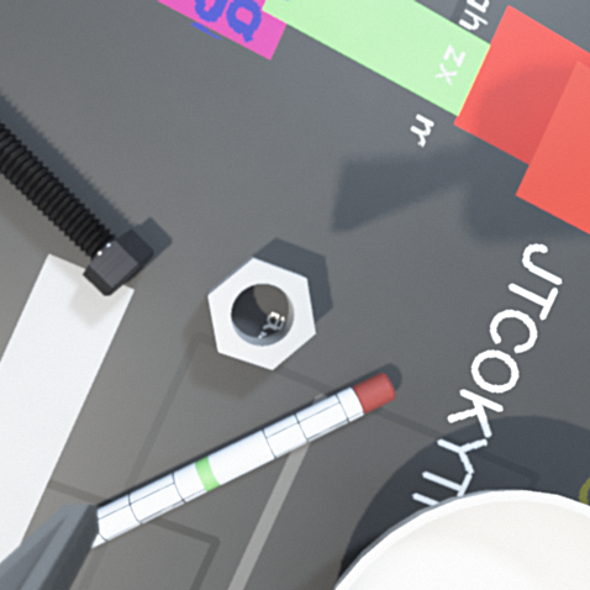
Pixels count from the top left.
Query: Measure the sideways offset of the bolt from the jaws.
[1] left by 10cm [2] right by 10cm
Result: 1
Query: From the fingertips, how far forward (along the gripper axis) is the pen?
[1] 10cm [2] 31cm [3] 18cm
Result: 1
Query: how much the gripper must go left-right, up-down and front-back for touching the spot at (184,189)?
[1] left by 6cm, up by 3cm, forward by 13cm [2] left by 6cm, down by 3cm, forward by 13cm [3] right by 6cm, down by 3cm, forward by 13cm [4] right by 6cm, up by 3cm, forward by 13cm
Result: 1
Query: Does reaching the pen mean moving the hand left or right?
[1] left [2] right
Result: 1
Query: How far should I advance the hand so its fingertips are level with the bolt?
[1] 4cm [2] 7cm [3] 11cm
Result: 3
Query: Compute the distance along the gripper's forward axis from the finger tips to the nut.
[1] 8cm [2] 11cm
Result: 2
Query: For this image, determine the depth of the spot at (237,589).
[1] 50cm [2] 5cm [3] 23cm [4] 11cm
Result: 3
